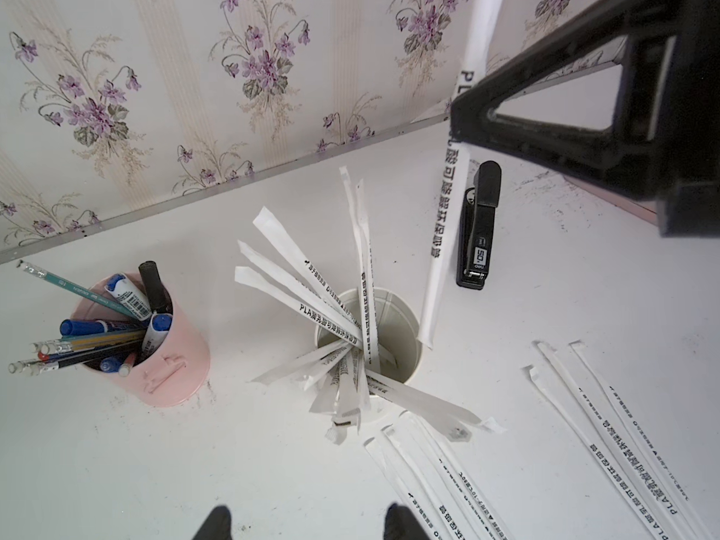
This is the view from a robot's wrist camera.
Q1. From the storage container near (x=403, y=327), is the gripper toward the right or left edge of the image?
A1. left

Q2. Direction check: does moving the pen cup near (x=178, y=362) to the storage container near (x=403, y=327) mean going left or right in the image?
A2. right

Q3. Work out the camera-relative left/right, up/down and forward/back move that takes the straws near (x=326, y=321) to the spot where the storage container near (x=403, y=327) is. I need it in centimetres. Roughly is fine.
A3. right: 7 cm, down: 1 cm, forward: 3 cm

